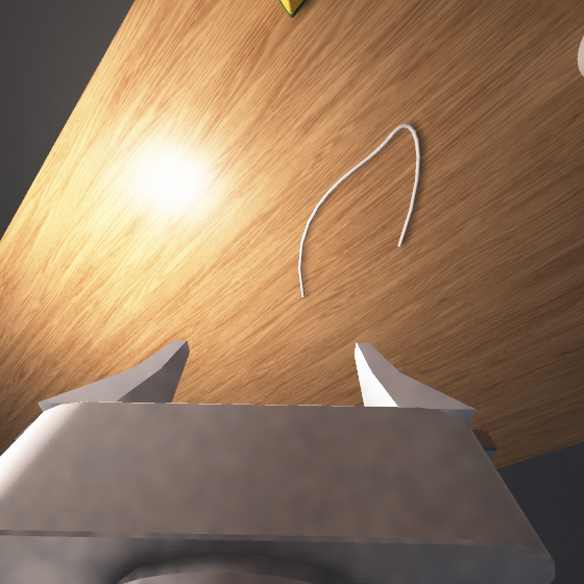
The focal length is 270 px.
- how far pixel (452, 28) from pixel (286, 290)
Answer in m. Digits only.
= 0.317
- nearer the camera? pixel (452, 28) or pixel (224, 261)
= pixel (452, 28)
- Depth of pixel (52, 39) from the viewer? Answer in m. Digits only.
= 0.928
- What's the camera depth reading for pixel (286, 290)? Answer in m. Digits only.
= 0.380
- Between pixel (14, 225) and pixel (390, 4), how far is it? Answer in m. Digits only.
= 0.534
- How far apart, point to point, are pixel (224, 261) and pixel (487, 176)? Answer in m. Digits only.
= 0.330
